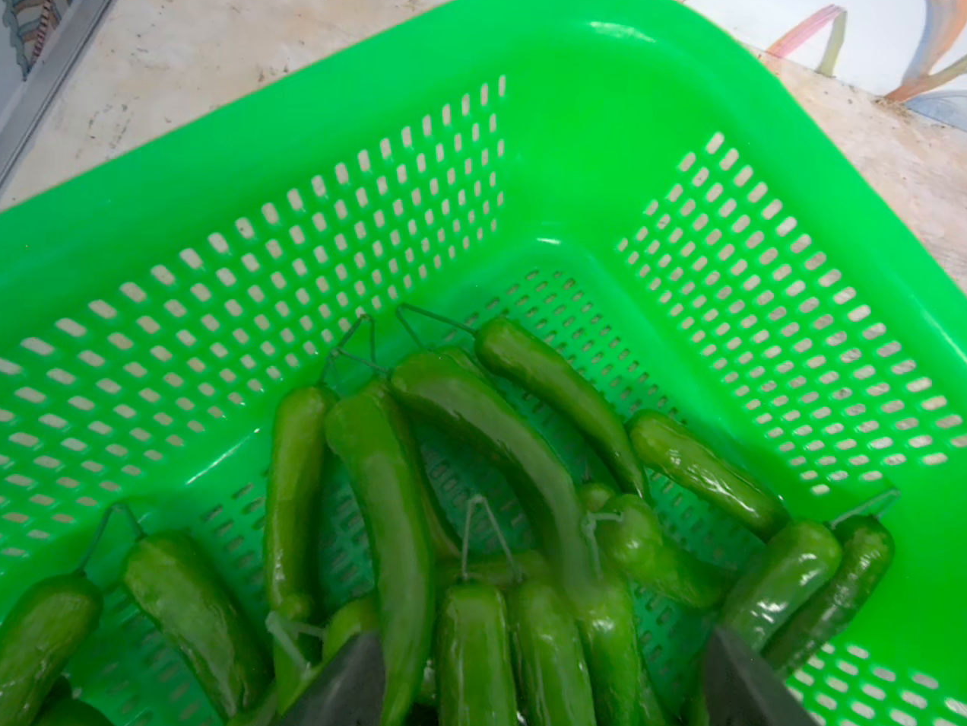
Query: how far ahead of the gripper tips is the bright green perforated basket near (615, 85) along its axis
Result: 5.1 inches.
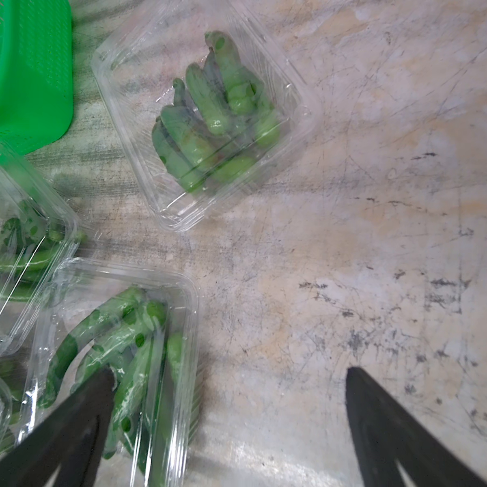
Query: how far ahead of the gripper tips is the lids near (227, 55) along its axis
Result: 7.7 inches.
